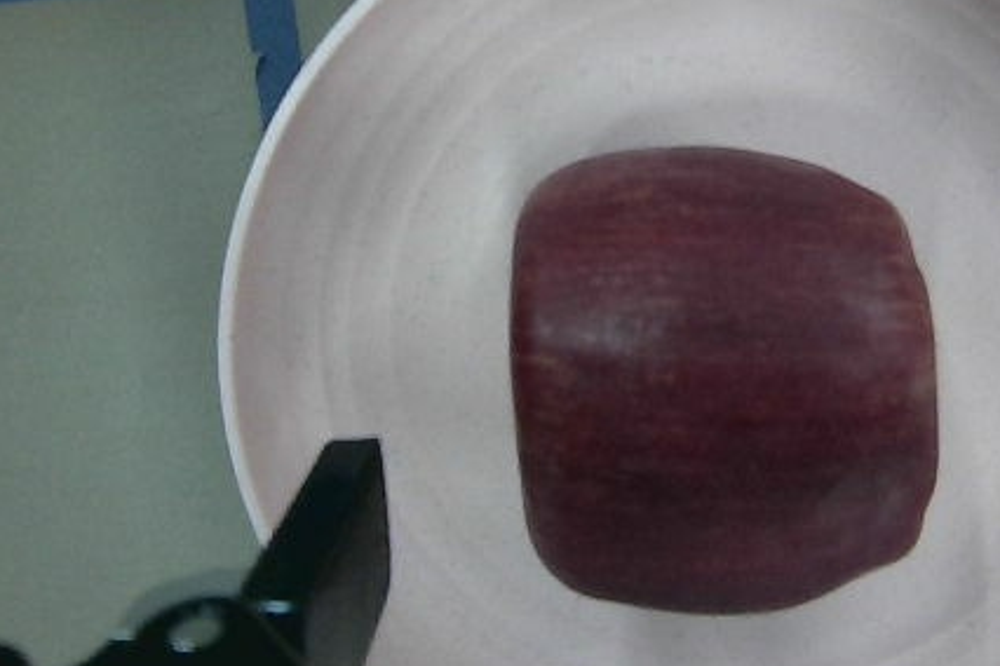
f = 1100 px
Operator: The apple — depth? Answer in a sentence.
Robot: The depth is 150 mm.
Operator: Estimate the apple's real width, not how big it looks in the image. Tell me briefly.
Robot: About 61 mm, judging by the image.
